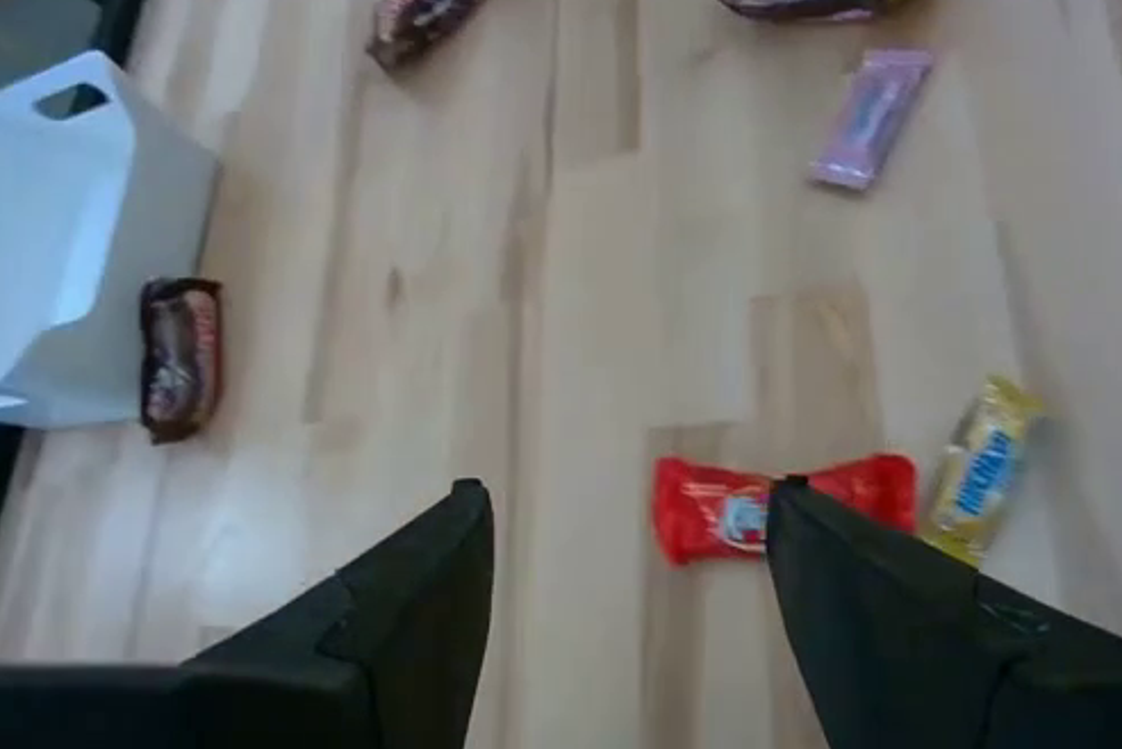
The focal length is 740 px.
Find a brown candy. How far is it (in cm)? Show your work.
Pixel: (180, 356)
Edges: (180, 278), (180, 440)
Size in the image = 440 - 278 = 162 px
Real size ≈ 8.7 cm
Distance = focal length · real size / size in the image = 740 · 8.7 / 162 = 39.7 cm
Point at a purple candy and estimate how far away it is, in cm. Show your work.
Pixel: (868, 121)
Edges: (845, 105), (901, 130)
Size in the image = √((901 - 845)² + (130 - 105)²) = 61 px
Real size ≈ 2.4 cm
Distance = focal length · real size / size in the image = 740 · 2.4 / 61 = 29.1 cm
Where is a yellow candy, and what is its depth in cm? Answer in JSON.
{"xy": [982, 461], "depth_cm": 22.4}
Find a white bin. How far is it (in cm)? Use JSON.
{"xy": [5, 262], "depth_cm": 45.1}
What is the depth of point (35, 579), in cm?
40.6
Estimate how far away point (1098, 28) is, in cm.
26.1
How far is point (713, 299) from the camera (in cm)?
29.0
